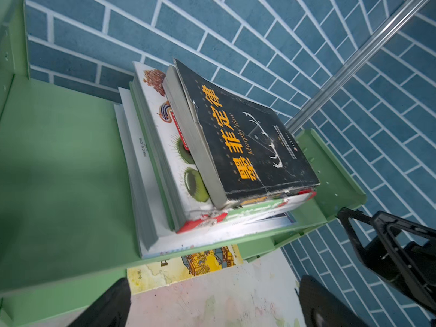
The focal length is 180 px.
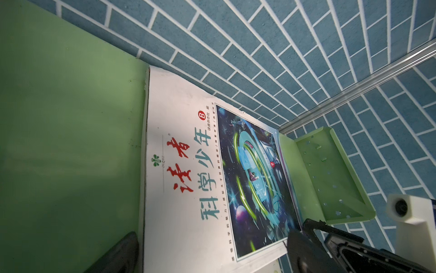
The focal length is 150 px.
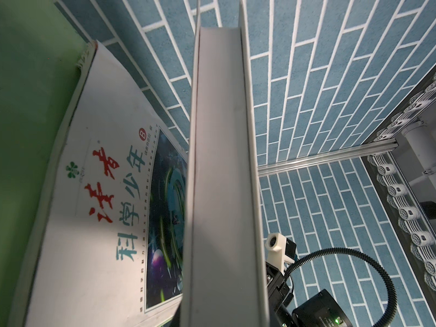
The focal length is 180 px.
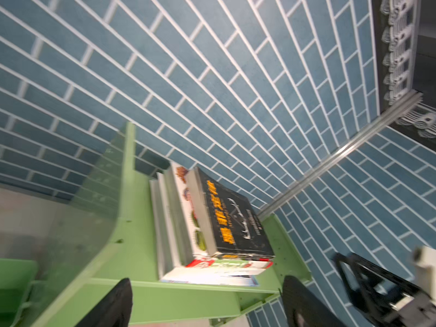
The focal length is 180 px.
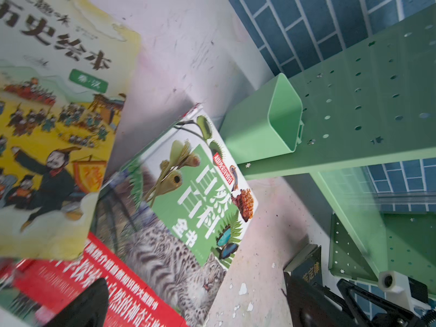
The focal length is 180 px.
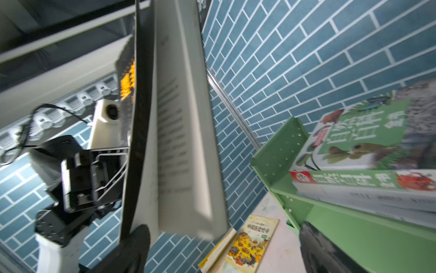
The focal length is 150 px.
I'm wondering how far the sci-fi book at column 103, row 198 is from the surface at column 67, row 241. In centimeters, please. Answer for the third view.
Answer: Close to 3.2cm.
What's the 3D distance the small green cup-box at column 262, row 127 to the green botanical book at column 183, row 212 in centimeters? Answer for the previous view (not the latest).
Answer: 13.1cm
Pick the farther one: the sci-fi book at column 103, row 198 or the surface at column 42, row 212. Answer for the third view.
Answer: The sci-fi book at column 103, row 198 is more distant.
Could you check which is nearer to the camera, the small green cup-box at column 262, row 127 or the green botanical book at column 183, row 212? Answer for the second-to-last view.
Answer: Should be the green botanical book.
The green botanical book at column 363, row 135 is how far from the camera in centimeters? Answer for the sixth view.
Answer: The depth is 23.3cm.
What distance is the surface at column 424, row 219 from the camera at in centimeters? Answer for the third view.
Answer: Somewhere near 57.7cm.
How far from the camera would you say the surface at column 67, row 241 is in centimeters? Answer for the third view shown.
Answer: It's 9.2cm away.
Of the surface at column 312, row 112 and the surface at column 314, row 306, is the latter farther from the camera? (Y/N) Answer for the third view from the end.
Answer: N
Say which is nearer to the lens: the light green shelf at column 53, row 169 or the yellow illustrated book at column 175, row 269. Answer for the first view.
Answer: I'd say the light green shelf.
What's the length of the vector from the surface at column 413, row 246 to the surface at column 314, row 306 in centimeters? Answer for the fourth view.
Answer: 76.0cm
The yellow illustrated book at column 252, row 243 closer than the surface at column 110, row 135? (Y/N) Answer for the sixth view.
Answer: N
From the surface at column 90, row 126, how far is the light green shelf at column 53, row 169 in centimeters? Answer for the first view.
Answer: I'd say 6.6cm.
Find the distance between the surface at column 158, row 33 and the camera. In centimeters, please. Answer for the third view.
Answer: I'd estimate 31.1cm.
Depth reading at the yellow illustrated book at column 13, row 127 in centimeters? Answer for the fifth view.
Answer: Roughly 12.2cm.
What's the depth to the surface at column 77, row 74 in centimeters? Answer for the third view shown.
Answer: Estimated at 13.2cm.
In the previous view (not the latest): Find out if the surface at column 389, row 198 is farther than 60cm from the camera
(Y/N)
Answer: Y
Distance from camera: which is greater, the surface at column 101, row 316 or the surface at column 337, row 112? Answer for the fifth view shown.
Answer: The surface at column 337, row 112, I'd say.
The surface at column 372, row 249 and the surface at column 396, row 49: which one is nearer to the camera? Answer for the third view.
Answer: Should be the surface at column 396, row 49.
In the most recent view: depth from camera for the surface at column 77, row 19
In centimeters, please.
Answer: It's 152.0cm away.
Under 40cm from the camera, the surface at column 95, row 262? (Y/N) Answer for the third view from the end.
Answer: Y
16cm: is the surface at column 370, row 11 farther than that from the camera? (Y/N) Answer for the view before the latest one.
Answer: Y
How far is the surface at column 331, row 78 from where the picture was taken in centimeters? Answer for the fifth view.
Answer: Its depth is about 28.9cm.
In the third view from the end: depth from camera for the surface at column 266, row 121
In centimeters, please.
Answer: About 57.9cm.
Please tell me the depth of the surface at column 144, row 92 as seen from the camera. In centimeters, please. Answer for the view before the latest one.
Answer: Close to 22.3cm.
